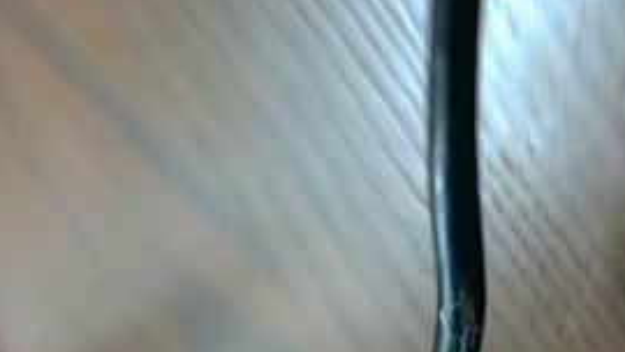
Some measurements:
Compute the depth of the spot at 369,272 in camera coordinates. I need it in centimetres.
13.9 centimetres
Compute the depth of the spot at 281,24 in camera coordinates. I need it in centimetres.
12.5 centimetres
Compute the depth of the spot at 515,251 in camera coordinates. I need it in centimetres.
11.3 centimetres
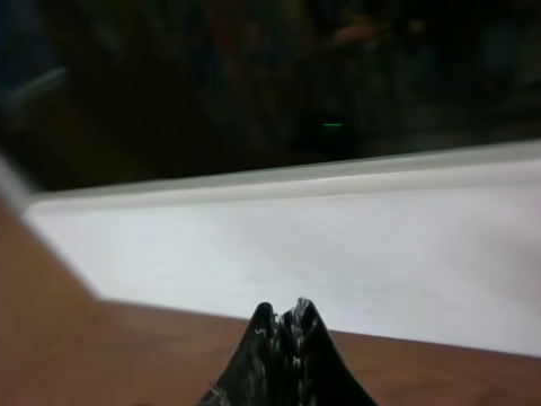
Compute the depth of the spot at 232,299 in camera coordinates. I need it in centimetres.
85.3 centimetres
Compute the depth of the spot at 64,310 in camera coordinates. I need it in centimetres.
106.5 centimetres
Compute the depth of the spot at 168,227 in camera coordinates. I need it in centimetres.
75.7 centimetres
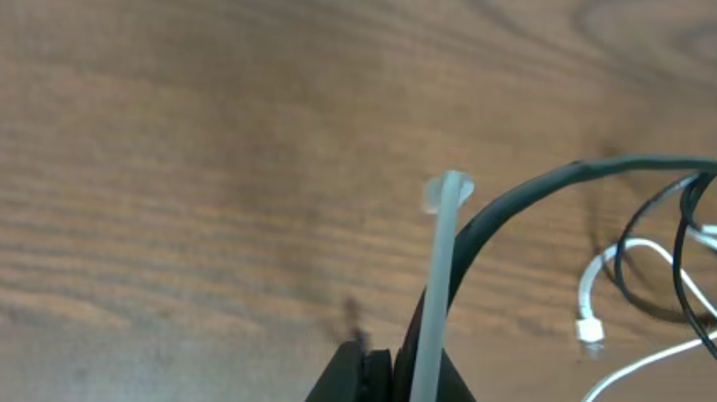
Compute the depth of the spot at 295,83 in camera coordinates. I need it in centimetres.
35.9 centimetres
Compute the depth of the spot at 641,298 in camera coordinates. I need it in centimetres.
40.0 centimetres
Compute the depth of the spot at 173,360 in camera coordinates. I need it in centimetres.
31.7 centimetres
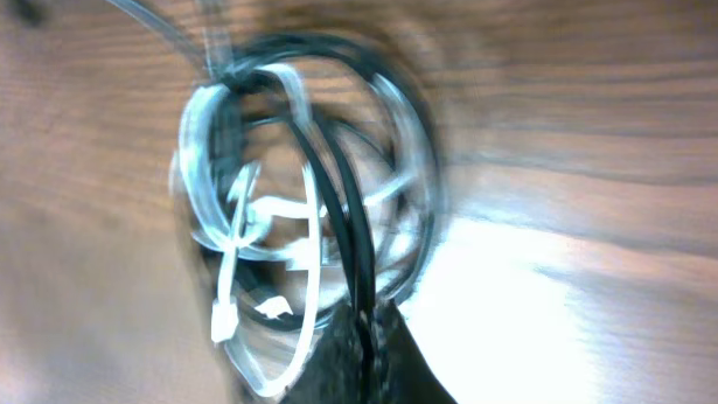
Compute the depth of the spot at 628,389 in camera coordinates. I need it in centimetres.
15.9 centimetres
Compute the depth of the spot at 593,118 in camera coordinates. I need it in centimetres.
13.7 centimetres
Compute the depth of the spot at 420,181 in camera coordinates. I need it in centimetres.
16.8 centimetres
